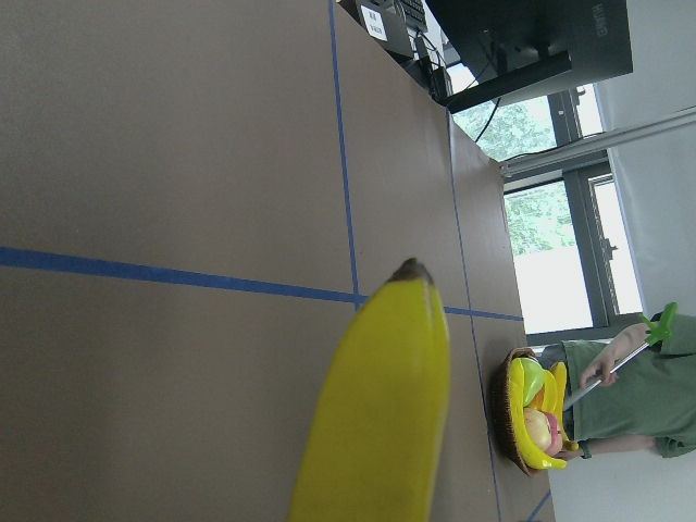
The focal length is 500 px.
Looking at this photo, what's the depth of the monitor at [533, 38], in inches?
Approximately 40.7 inches.
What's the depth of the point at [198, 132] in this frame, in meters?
Close to 0.407 meters.
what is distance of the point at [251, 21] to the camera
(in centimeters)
The depth is 49.5 centimeters.
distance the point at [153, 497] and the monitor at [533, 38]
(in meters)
Straight line: 1.067 meters.
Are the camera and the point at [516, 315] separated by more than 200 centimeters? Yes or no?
No.
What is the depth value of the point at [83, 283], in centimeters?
Looks like 30.1 centimeters.
